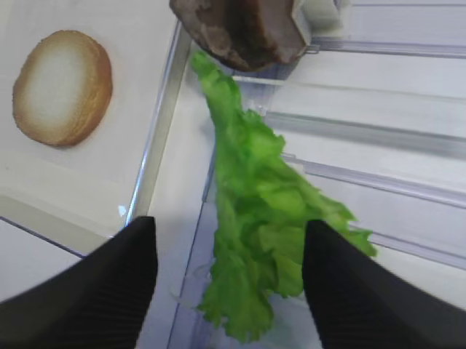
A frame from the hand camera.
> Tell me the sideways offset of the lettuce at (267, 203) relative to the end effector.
Right by 0.5 inches.
